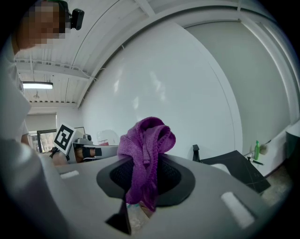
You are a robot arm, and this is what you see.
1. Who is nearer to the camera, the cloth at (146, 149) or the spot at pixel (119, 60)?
the cloth at (146, 149)
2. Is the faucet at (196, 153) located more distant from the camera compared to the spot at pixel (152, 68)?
no
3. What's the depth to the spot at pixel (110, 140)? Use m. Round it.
1.07 meters
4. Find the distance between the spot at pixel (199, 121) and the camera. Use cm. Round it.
56 centimeters
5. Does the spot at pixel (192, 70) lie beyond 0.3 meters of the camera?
yes
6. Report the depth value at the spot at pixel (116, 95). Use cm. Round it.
107 centimeters
